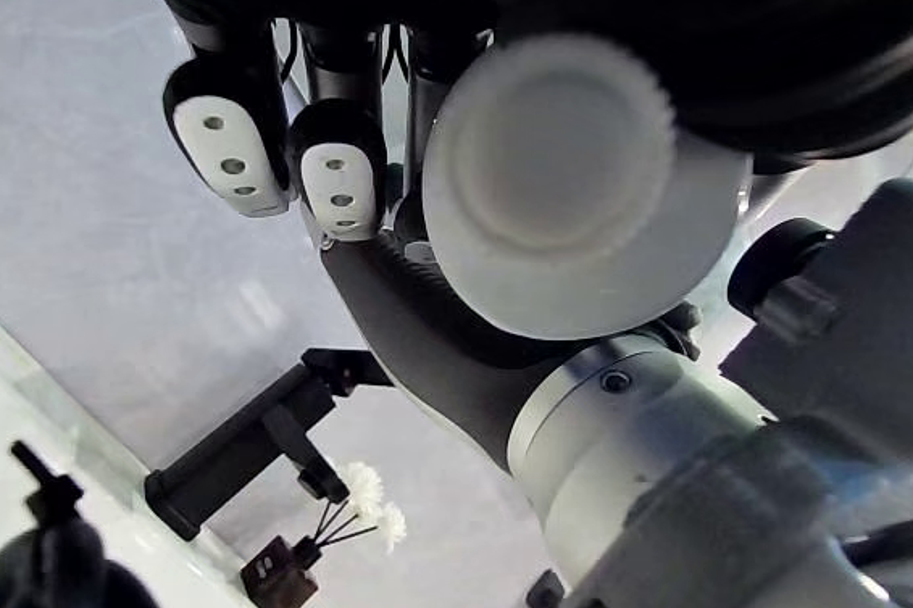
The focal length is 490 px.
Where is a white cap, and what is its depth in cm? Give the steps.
Pixel: (558, 160)
Edges: (451, 91), (680, 295)
Apparent size = sqrt((680 - 451)^2 + (295 - 91)^2) = 307 px
Actual size ≈ 4.4 cm
Distance = focal length * actual size / apparent size = 490 * 4.4 / 307 = 7.0 cm
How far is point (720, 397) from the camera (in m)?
0.076
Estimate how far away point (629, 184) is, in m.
0.064
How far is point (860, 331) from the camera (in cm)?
6.6
